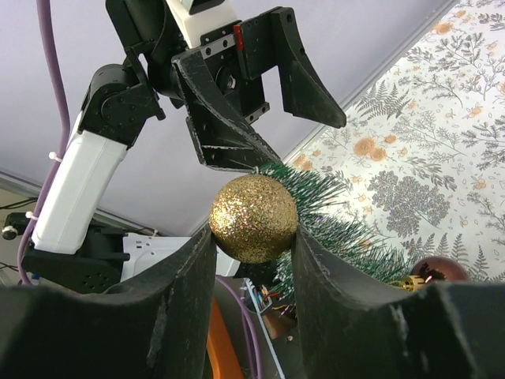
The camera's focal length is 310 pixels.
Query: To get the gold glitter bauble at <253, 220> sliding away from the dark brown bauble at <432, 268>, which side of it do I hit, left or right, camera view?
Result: Right.
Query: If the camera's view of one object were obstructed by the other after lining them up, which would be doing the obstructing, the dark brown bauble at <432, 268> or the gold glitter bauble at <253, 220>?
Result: The gold glitter bauble.
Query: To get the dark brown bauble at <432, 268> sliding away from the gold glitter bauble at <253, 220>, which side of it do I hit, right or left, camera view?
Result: Left.
